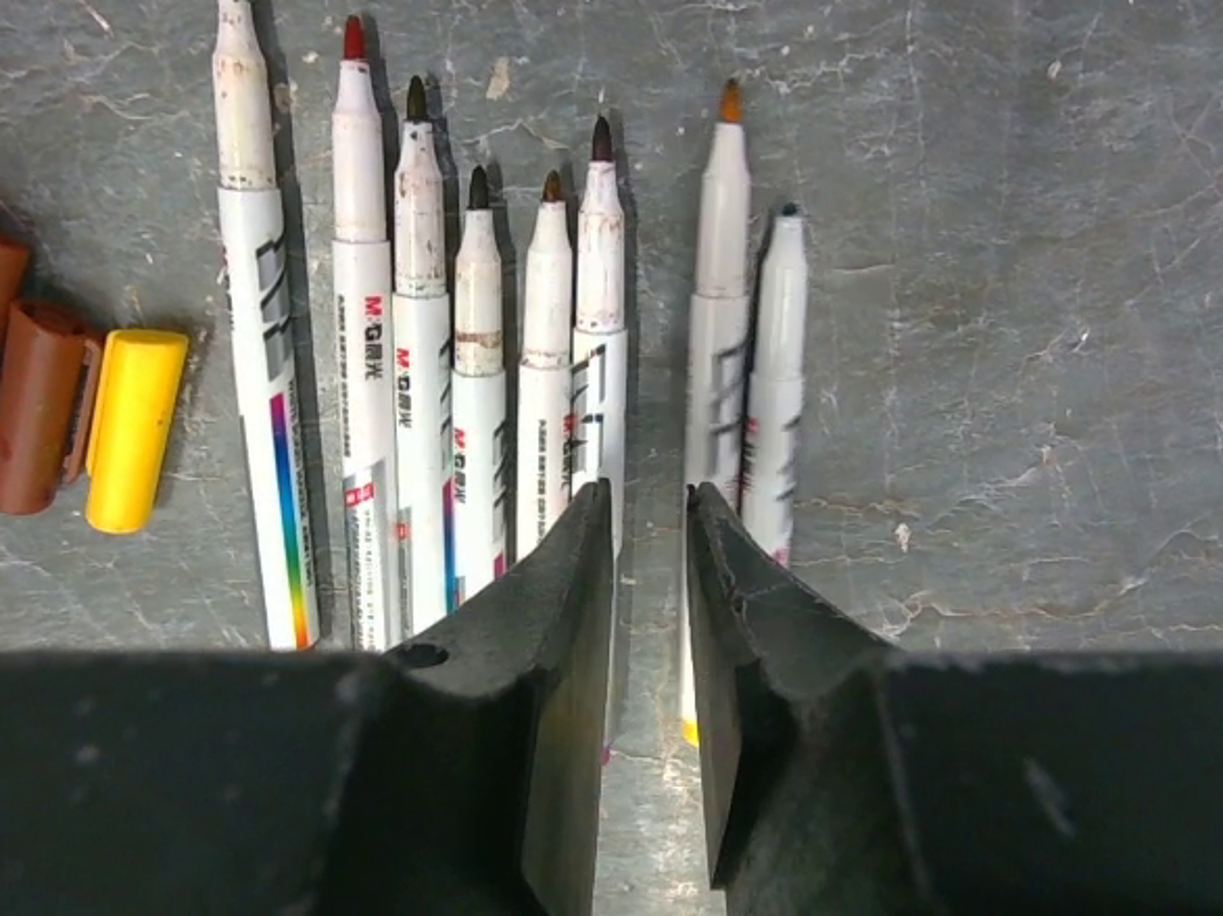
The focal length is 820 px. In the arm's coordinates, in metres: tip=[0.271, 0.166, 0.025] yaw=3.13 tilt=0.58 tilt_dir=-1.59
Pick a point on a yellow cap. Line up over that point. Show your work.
Yellow cap: at (142, 362)
Going straight down, the gripper lands at: (648, 476)
Gap right in the image ≈ -0.090 m
Gap up in the image ≈ 0.027 m
Image right, in the arm's axes = (cos(yaw), sin(yaw)) = (cos(3.13), sin(3.13)) = (-1.000, 0.012)
Image up, in the arm's axes = (-sin(yaw), cos(yaw)) = (-0.012, -1.000)
Move = gap right × image right + gap up × image up = -0.090 × (-1.000, 0.012) + 0.027 × (-0.012, -1.000) = (0.090, -0.028) m
Target = tip + move = (0.271, 0.166) + (0.090, -0.028) = (0.361, 0.138) m
Length of the move = √(0.090² + (-0.028)²) = 0.094 m
Lined up before the move (within 0.02 m)? 0.094 ≥ 0.02, so no
